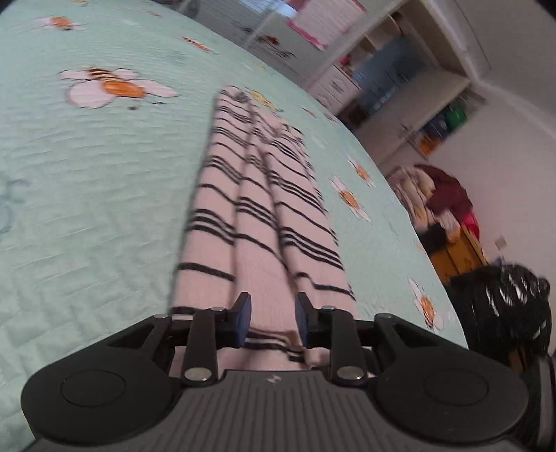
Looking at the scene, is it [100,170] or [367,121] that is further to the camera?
[367,121]

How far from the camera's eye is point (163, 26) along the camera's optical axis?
22.81 inches

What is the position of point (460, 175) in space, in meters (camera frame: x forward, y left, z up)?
(1.902, -1.726, 0.552)

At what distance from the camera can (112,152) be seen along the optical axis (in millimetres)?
204

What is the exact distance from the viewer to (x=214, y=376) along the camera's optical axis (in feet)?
0.204

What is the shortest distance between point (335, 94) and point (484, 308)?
2.139 meters

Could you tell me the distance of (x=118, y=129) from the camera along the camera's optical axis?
0.225 meters

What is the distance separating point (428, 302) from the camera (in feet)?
1.864

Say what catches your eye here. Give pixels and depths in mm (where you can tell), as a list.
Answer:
- black patterned bag [503,305]
- mint quilt [86,194]: 163 mm

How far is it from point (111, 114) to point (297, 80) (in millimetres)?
2252

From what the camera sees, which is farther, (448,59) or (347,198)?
(448,59)

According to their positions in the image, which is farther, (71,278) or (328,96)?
(328,96)

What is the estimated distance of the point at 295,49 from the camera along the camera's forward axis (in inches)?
72.06

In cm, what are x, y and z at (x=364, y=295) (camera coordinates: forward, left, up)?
(35.6, -13.2, -8.8)

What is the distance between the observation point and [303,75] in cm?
202.1

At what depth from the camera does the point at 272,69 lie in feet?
3.892

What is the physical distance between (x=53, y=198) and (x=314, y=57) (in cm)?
238.8

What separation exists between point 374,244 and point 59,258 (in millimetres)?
535
